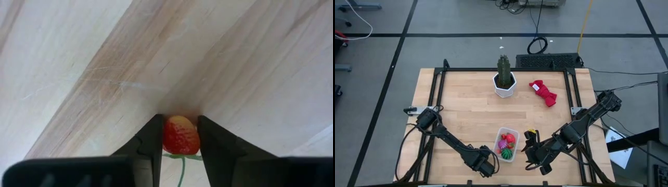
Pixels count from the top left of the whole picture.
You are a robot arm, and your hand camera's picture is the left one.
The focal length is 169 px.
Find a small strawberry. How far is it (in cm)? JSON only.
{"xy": [181, 136], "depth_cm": 9.2}
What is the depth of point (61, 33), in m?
0.09
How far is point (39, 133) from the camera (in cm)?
11.1
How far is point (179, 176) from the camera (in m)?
0.12
